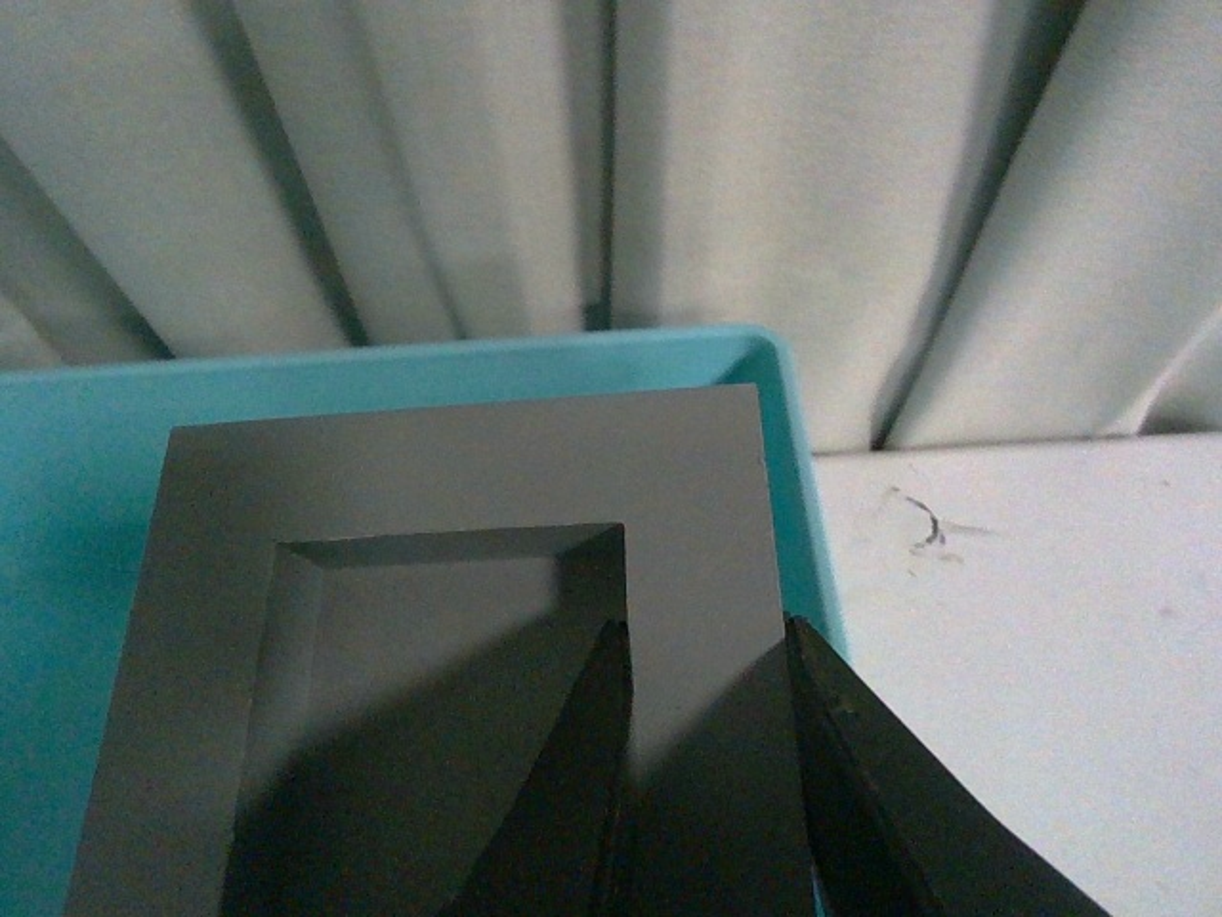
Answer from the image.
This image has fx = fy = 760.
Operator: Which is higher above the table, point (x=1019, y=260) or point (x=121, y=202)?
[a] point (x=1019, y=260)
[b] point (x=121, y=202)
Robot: b
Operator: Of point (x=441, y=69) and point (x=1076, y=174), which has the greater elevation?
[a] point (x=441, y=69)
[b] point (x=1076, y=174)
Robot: a
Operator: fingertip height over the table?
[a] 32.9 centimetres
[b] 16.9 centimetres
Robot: b
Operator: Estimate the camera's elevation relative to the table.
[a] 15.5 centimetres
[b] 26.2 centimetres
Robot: b
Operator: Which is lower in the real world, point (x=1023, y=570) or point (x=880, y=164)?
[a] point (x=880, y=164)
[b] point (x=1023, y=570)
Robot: b
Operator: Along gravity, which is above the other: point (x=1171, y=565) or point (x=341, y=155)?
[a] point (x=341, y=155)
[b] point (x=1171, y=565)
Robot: a
